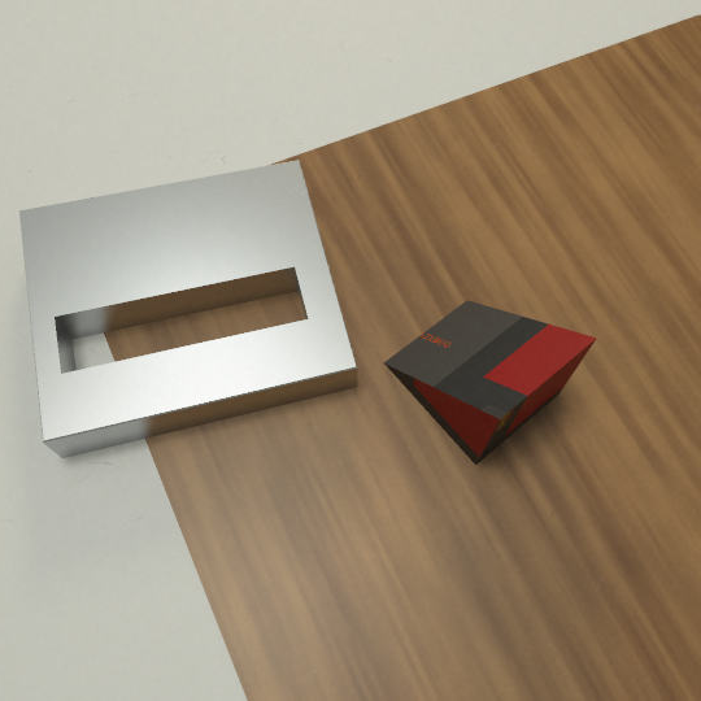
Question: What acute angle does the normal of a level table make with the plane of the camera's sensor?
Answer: 66°

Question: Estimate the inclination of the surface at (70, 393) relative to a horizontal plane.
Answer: 0°

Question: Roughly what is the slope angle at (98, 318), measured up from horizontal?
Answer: 90°

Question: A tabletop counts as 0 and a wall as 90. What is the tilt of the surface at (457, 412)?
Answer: 90°

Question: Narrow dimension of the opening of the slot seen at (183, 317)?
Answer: 24 mm

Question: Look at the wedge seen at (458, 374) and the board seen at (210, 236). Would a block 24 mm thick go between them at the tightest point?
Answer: no

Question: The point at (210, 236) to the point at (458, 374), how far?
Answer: 115 mm

